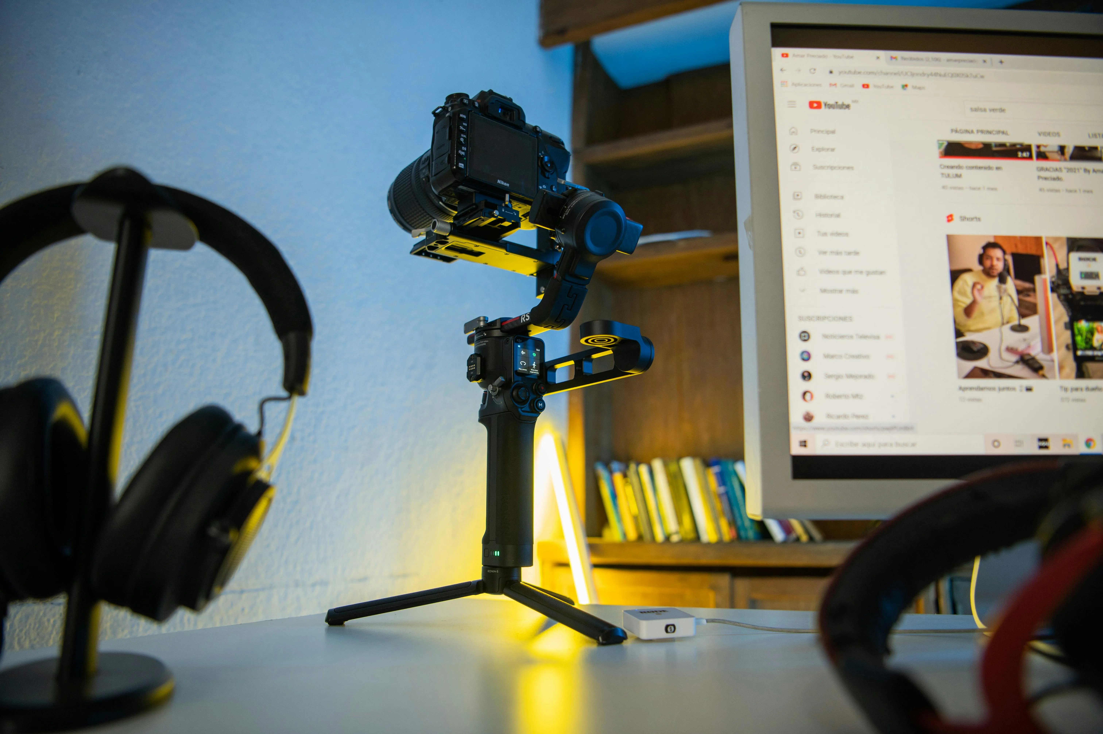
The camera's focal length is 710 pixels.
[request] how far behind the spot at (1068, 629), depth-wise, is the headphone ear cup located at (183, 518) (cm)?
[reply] 7.7 cm
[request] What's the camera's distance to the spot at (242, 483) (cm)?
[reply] 33.3 cm
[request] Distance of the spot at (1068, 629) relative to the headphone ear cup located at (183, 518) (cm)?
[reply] 34.3 cm
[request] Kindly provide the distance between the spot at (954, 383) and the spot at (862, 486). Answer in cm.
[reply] 9.3 cm
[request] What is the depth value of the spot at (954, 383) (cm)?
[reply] 46.0 cm
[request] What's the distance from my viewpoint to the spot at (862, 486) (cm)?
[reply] 44.6 cm
